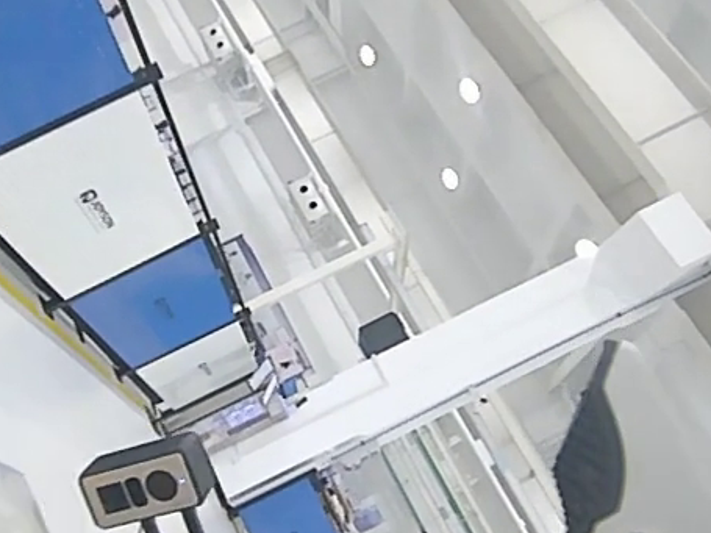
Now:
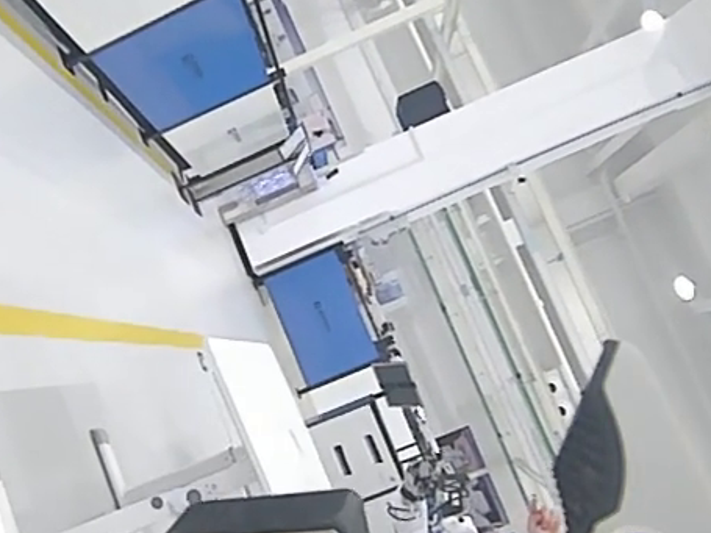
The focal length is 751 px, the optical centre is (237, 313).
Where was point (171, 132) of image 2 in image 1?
[144, 368]
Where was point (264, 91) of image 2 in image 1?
[232, 328]
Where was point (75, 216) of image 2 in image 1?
[52, 450]
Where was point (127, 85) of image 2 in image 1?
[102, 327]
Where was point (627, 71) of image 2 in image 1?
[568, 295]
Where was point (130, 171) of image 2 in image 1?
[105, 406]
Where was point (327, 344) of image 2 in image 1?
out of view
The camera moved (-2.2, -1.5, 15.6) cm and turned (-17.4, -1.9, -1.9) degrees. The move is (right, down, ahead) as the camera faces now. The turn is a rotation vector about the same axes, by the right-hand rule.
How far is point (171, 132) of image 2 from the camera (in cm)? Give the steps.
In image 1: (144, 368)
Lens distortion: small
Without the rotation = (144, 368) rotated by (17.4, 1.9, 1.9) degrees = (169, 134)
Parallax in x = 169 - 171 = -2 px, too small to triangulate
Depth by eye ≈ 557.9 cm
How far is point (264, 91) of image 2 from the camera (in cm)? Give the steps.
In image 1: (232, 328)
Lens distortion: small
Without the rotation = (232, 328) rotated by (17.4, 1.9, 1.9) degrees = (261, 94)
Parallax in x = 261 - 264 = -3 px, too small to triangulate
Depth by eye ≈ 551.4 cm
